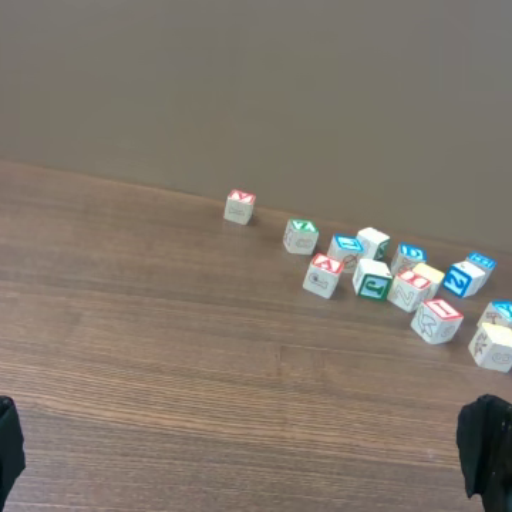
Query: Asked which side of the red-lettered block at (x=324, y=269) the cube at (x=438, y=319) is on, which answer would be the truth, left or right?
Result: Right.
Query: Someone behind the camera is looking at the cube at (x=438, y=319). Which way should they turn their head to see the red-lettered block at (x=324, y=269), left or right?
Result: Left.
